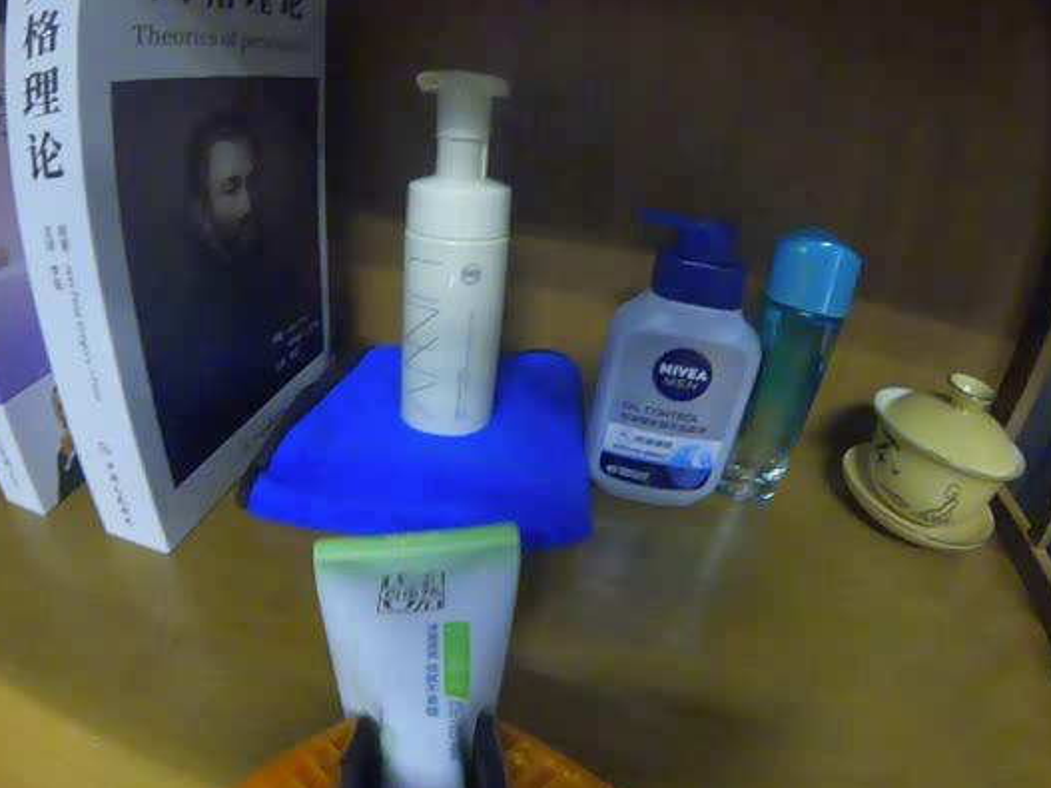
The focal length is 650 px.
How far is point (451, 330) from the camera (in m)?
0.261
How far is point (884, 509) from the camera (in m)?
0.248
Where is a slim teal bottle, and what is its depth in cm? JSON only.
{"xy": [794, 358], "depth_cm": 22.9}
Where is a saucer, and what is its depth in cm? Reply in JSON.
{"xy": [910, 529], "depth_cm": 23.8}
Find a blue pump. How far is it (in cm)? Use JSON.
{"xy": [677, 378], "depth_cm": 23.2}
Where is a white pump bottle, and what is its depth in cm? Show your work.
Position in the image: (455, 268)
Edges: (402, 250), (508, 256)
Size in pixels = sqrt((508 - 402)**2 + (256 - 250)**2) = 106 px
True size ~ 4.2 cm
Distance = focal length * true size / size in pixels = 650 * 4.2 / 106 = 25.8 cm
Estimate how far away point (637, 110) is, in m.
0.265
